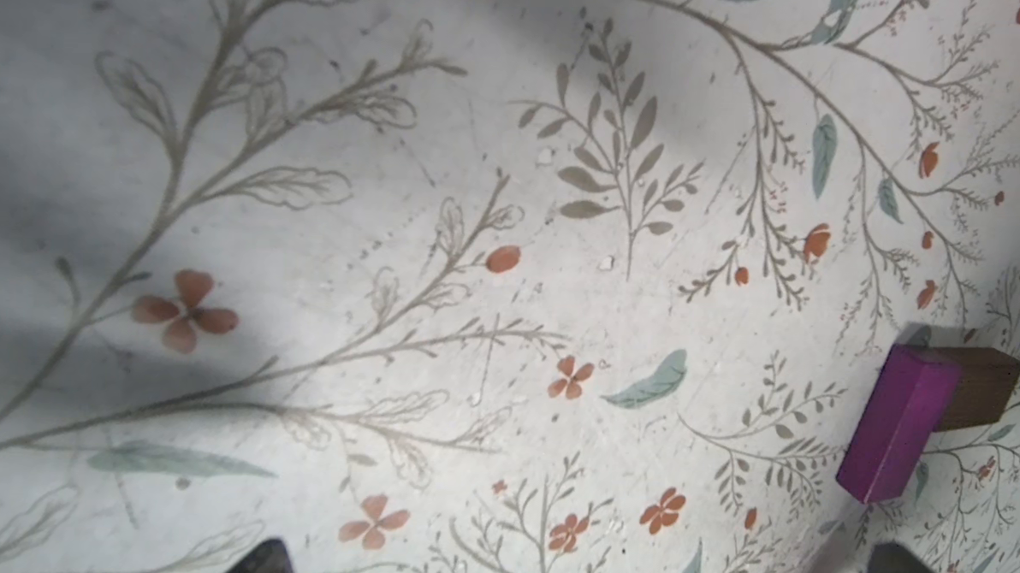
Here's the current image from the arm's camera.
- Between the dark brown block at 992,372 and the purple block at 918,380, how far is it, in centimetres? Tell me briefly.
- approx 5.5 cm
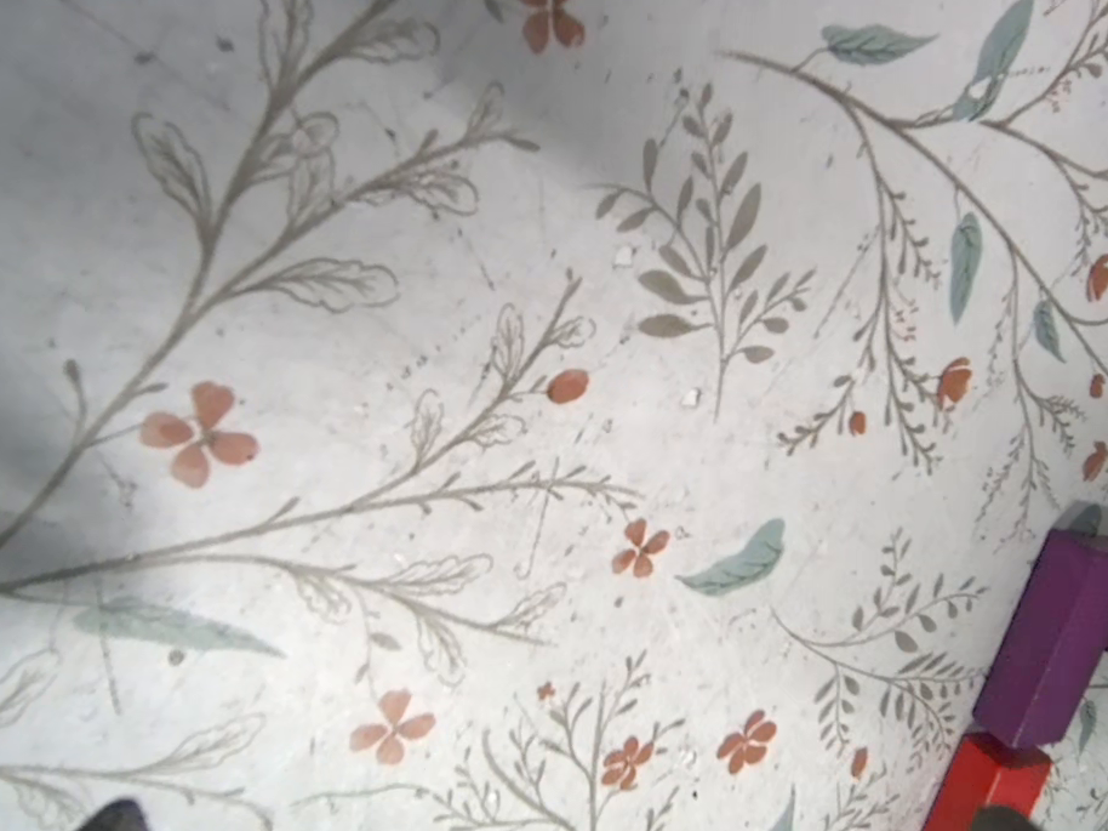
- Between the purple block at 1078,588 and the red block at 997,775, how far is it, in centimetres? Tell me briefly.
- approx 5.7 cm
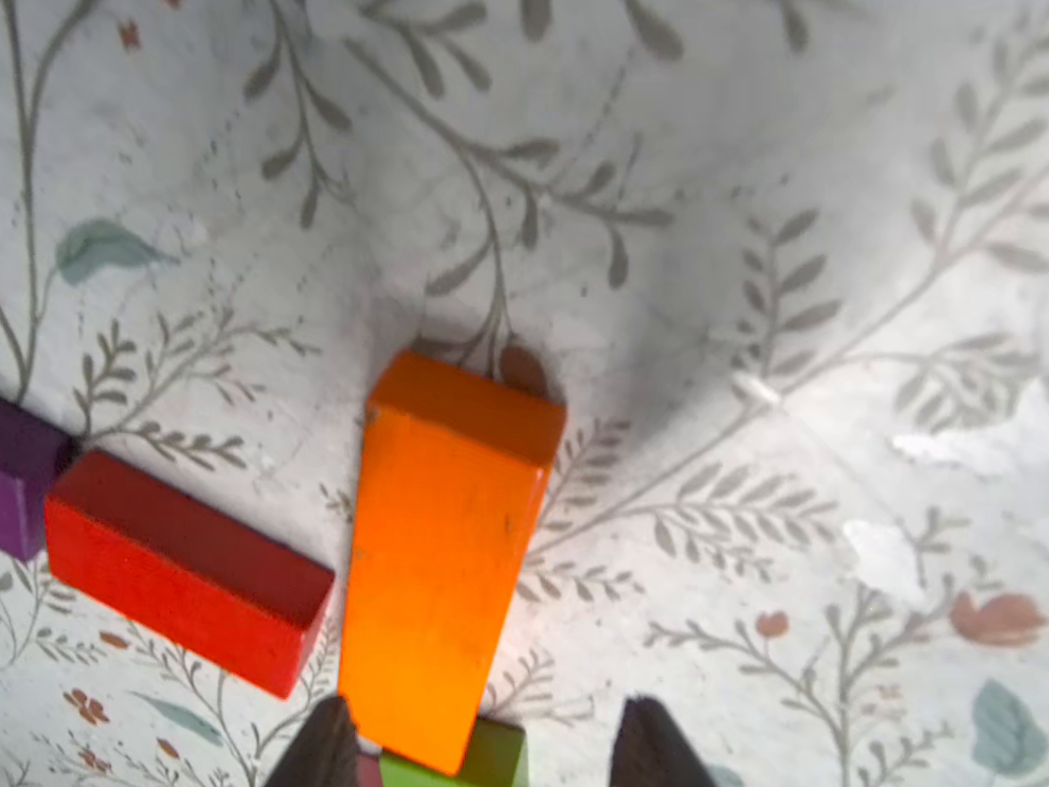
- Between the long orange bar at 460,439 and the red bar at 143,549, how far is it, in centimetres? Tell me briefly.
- approx 8.2 cm
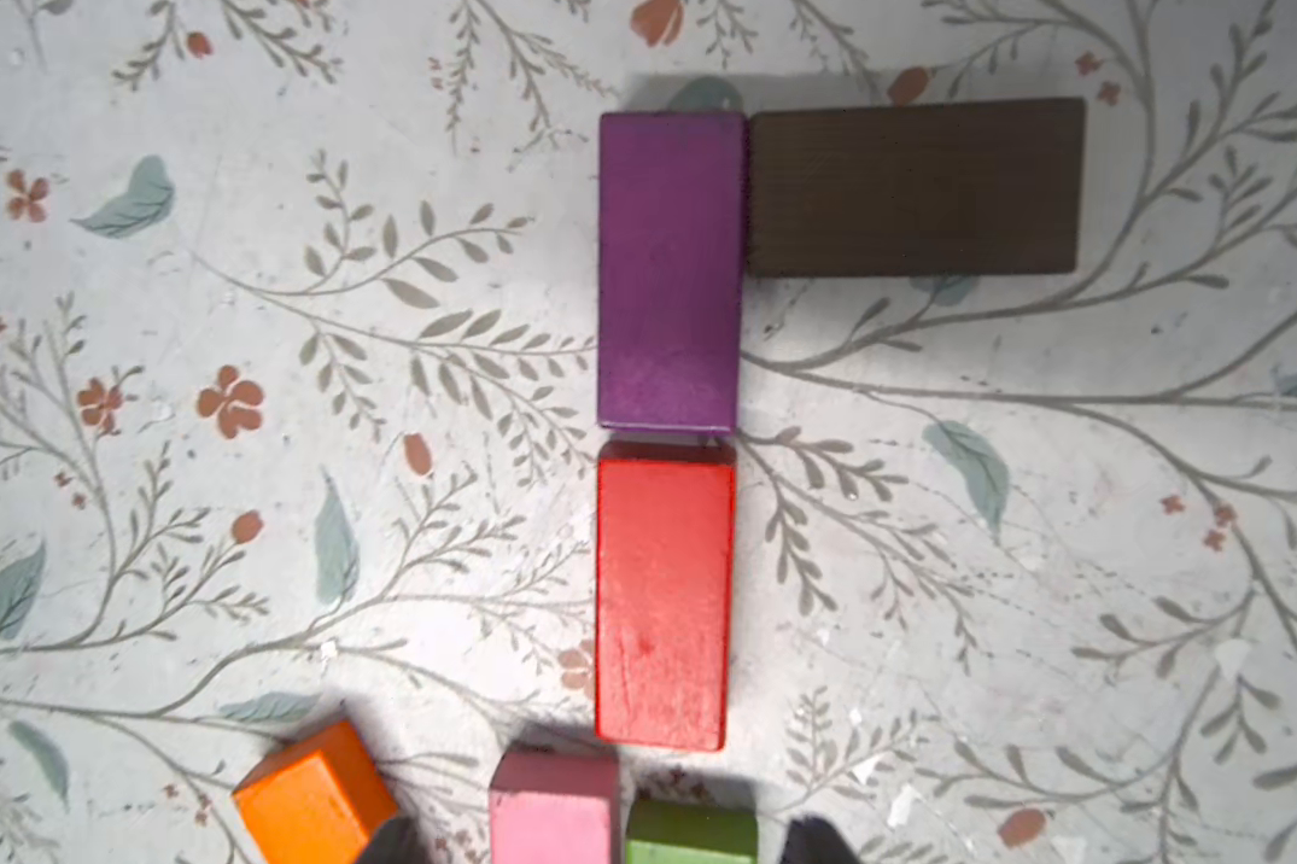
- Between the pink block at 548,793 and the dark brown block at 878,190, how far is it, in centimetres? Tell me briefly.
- approx 13.9 cm
